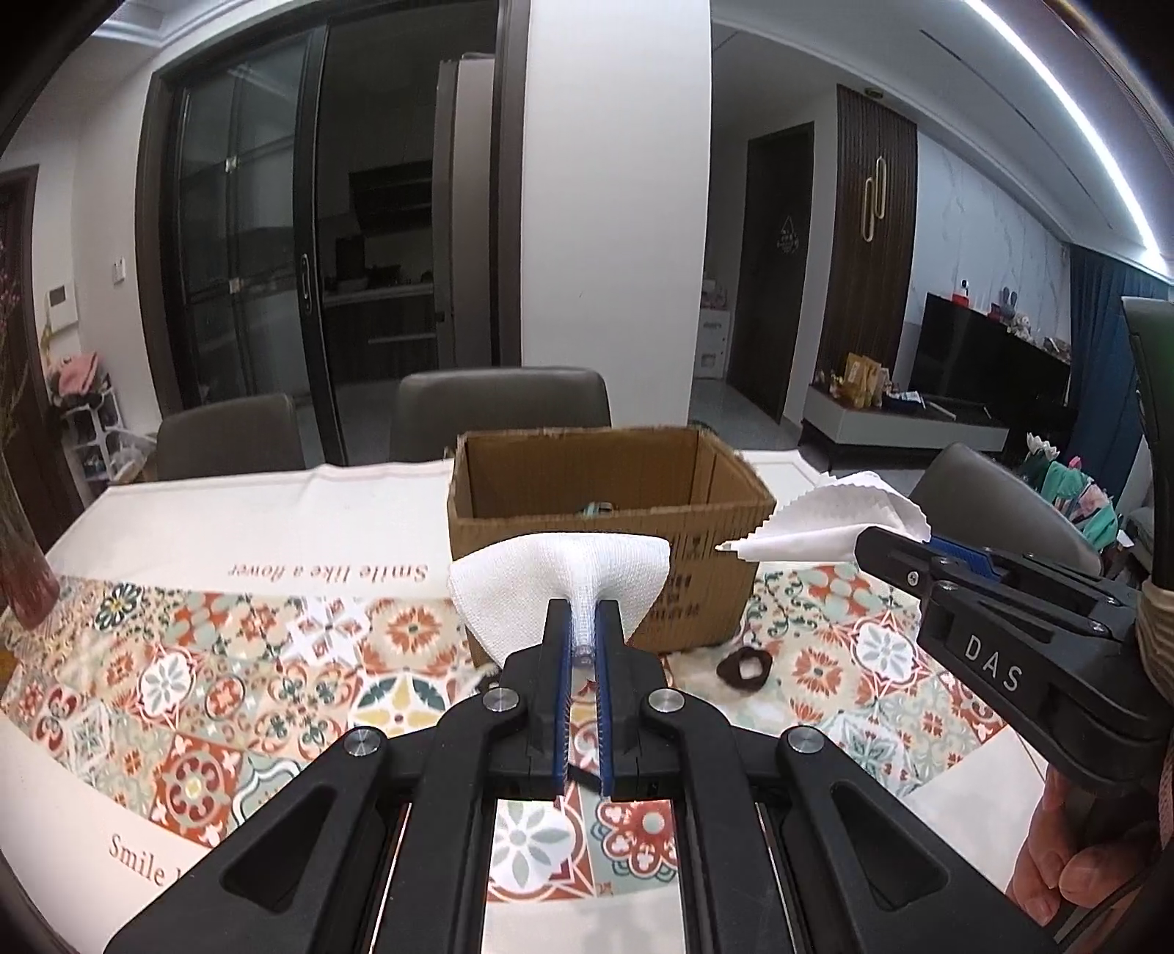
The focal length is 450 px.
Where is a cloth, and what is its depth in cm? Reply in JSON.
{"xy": [503, 588], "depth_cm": 12.6}
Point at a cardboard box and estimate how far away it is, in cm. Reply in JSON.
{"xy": [674, 485], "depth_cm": 45.2}
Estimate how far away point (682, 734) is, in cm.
6.6
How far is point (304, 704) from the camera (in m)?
0.302
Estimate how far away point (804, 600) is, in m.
0.433
